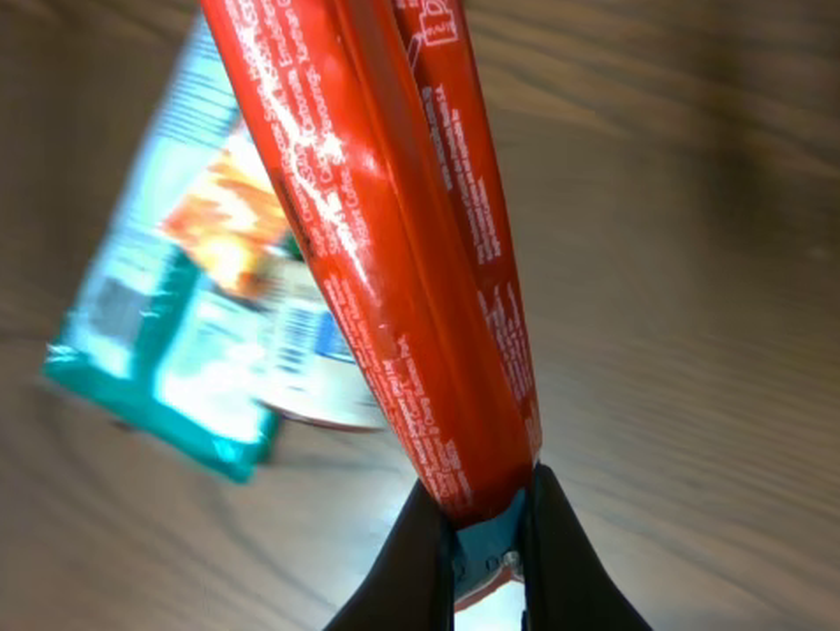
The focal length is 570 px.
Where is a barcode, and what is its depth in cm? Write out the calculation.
Pixel: (120, 304)
Opposite edges: (106, 337), (130, 288)
Span in pixels = √((130 - 106)² + (337 - 288)²) = 55 px
Physical span ≈ 2.9 cm
Distance from the camera = focal length · physical span / span in pixels = 570 · 2.9 / 55 = 30.1 cm
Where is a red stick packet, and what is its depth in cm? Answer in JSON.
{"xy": [319, 74], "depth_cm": 5.9}
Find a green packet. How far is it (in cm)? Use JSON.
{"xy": [155, 349], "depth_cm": 28.8}
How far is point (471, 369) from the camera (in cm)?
7.4
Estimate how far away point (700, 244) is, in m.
0.25
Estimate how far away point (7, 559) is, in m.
0.32
